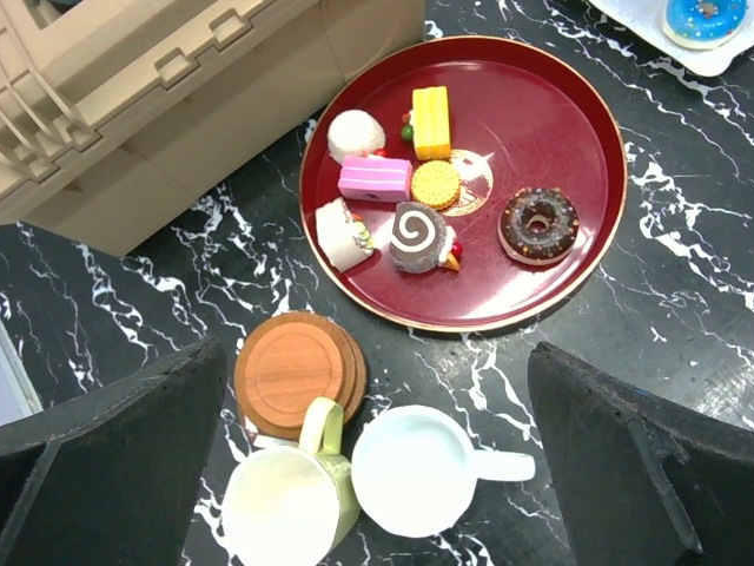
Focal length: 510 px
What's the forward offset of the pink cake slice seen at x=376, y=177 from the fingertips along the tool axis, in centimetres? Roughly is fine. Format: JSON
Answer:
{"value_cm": 30}
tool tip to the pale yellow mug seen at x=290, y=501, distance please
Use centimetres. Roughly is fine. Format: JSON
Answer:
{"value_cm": 24}
